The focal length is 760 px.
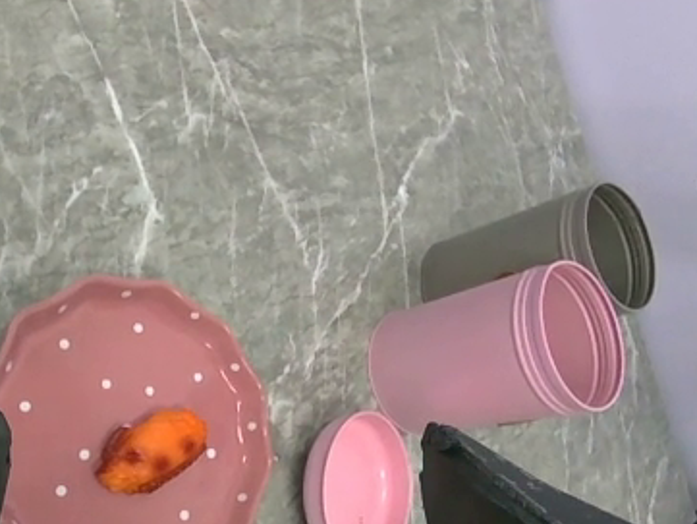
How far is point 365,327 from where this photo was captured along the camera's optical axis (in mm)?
619

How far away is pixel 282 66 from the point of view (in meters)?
0.635

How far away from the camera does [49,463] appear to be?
396 millimetres

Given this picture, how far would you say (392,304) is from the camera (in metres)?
0.649

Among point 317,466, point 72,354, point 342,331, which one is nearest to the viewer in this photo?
point 72,354

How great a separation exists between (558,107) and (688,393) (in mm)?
383

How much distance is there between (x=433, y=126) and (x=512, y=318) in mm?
293

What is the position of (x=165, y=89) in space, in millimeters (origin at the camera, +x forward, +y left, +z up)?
(543, 131, 122)

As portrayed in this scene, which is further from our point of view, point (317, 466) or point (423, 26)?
point (423, 26)

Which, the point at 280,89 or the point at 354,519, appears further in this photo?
the point at 280,89

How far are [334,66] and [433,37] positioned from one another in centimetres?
16.3

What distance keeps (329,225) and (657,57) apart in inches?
21.38

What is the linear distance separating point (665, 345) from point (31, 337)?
2.670 feet

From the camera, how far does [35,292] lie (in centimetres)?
43.0

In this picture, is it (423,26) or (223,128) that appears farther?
(423,26)

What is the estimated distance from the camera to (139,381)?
452mm

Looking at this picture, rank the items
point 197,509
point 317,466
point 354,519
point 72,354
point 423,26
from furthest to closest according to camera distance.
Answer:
point 423,26, point 354,519, point 317,466, point 197,509, point 72,354

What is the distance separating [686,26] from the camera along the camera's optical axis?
0.940 m

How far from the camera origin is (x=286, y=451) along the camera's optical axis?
1.732 ft

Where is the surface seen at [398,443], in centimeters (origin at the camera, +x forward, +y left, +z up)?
(57.3, -3.8, -13.8)

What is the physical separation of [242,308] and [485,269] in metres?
0.213

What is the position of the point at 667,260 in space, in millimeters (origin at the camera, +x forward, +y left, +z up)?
(976, -381, -1)

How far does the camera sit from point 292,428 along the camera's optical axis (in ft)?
1.765
